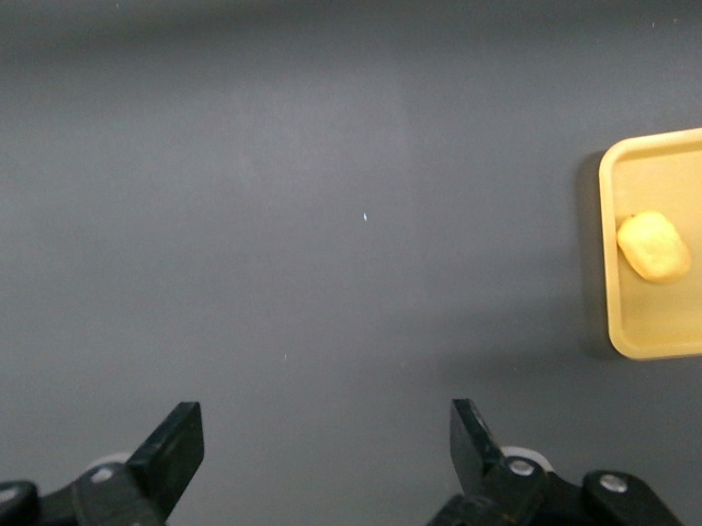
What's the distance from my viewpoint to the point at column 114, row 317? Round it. About 0.60 m.
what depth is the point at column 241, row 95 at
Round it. About 0.55 m.
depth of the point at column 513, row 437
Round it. About 0.57 m.
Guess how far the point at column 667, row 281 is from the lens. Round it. About 0.49 m.
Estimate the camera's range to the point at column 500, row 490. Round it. About 0.10 m.
